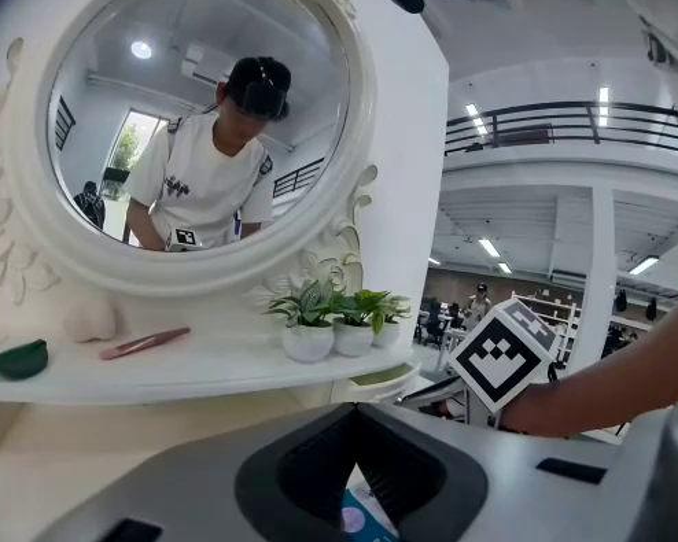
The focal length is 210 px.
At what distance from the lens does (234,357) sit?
19.9cm

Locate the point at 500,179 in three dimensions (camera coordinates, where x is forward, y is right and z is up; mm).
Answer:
(1967, 1845, 1147)

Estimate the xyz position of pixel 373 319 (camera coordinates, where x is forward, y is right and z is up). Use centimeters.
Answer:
(29.7, 5.1, -7.1)

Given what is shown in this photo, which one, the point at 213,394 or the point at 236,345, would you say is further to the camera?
the point at 236,345

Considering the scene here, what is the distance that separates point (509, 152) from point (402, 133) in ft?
8.04

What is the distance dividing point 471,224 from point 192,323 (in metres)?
4.51

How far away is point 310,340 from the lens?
0.678 ft

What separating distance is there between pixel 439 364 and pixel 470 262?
2926mm

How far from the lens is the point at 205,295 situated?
0.23 meters

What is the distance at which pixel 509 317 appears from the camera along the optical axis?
13.1 centimetres

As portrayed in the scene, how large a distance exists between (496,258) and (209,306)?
18.305 feet

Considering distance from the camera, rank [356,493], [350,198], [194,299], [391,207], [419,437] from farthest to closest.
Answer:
[391,207] → [350,198] → [194,299] → [356,493] → [419,437]

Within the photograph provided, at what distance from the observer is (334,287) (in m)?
0.33

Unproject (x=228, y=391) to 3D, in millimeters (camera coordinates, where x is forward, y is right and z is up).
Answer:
(149, -96, -99)

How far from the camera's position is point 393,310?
302 mm

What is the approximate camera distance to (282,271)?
0.30 metres

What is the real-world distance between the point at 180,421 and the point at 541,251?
550.8 cm

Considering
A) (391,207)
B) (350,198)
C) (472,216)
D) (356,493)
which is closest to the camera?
(356,493)

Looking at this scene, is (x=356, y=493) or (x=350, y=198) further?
(x=350, y=198)

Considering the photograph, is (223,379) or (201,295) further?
(201,295)

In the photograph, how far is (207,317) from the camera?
9.32 inches

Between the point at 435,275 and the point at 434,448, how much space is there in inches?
231.09

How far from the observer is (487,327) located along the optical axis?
140 mm
